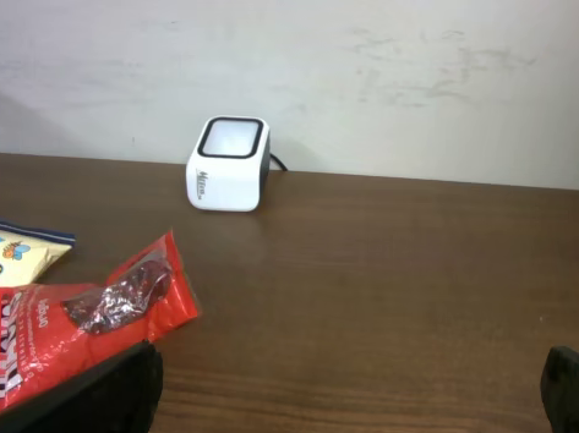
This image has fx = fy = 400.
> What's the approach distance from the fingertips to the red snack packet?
140 millimeters
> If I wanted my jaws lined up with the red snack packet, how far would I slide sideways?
211 millimeters left
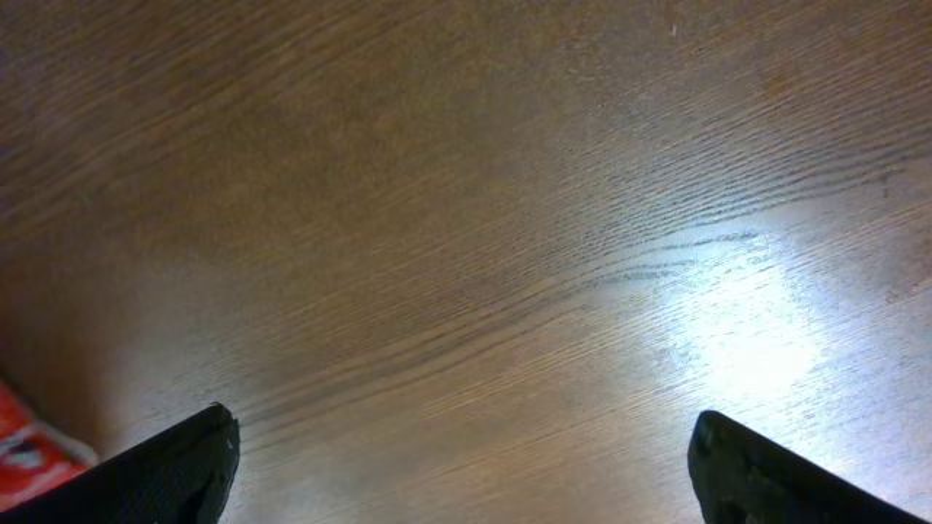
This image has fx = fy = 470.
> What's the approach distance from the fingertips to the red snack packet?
126 millimeters
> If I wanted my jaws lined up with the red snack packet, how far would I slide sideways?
243 millimeters left
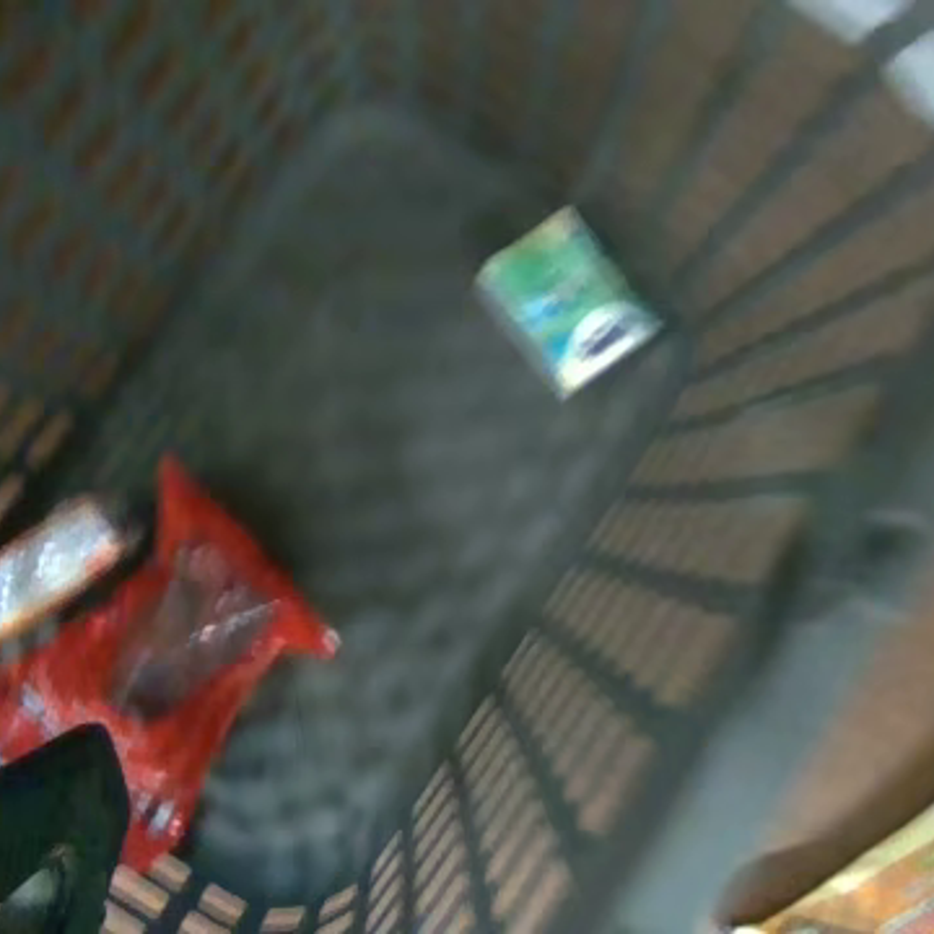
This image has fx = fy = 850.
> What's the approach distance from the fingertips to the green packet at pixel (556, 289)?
329 millimeters
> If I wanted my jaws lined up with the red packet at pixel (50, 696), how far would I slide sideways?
210 millimeters left
